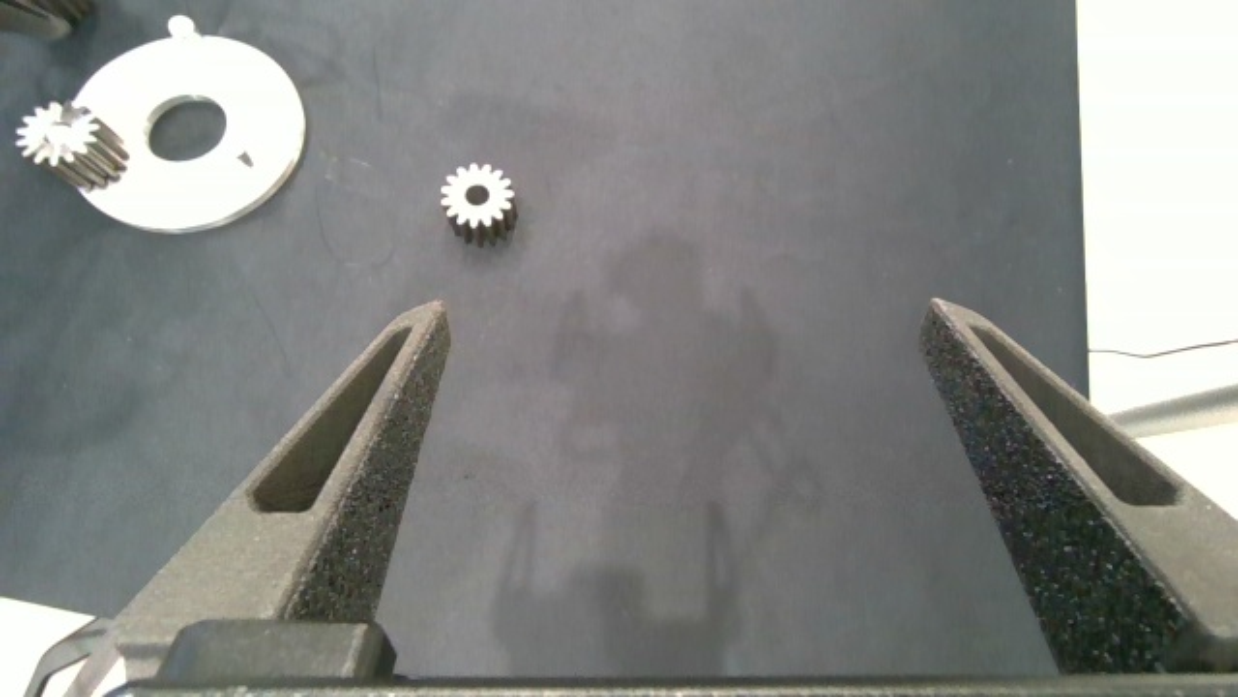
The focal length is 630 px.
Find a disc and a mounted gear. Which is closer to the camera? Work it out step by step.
Disc: at (262, 144), depth ≈ 39.0 cm
Mounted gear: at (62, 142), depth ≈ 35.1 cm
Comparison: 35.1 < 39.0
Closer: mounted gear
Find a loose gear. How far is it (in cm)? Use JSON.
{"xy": [476, 198], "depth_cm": 37.9}
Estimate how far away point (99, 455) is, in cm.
34.0
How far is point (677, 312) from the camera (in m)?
0.39
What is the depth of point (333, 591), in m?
0.08
